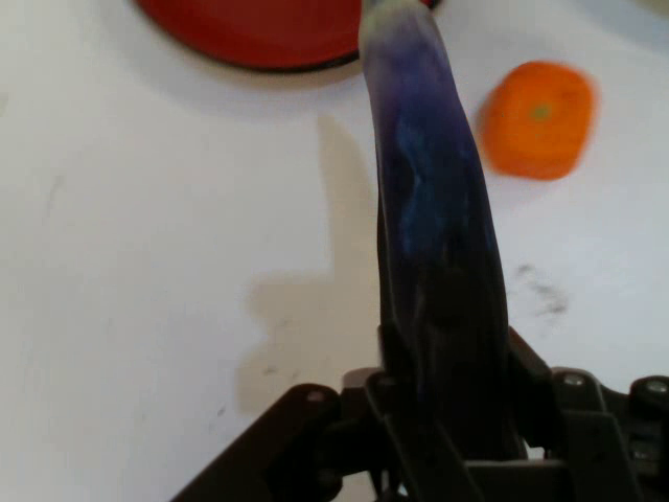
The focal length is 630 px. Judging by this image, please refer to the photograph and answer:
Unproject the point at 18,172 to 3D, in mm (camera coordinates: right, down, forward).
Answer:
(-216, -54, 436)

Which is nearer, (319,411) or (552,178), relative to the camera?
(319,411)

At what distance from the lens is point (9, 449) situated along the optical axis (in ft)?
1.397

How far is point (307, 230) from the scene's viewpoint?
1.311 ft

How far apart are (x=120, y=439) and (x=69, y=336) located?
0.076 metres

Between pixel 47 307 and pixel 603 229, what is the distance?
0.356 meters

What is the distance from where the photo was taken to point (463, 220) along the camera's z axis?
0.164m

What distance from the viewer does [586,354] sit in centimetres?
36.6

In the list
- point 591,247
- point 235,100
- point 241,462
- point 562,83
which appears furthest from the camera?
point 235,100

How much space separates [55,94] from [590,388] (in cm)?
41.0

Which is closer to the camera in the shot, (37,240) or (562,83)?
(562,83)

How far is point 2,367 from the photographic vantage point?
430 millimetres

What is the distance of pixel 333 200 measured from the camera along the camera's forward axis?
39.8 centimetres

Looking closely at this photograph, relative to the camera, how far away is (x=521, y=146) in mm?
337

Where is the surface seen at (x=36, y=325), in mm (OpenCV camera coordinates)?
(-200, 51, 427)

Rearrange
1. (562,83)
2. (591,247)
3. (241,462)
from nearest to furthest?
(241,462) < (562,83) < (591,247)

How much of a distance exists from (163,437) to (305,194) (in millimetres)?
181

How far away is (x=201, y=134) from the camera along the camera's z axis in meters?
0.416

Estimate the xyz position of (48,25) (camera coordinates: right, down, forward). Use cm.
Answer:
(-19.7, -15.4, 43.8)

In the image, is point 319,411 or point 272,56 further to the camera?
point 272,56

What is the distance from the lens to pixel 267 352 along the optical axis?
399mm

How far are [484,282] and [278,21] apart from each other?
0.974 ft

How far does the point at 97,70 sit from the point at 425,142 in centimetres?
33.3
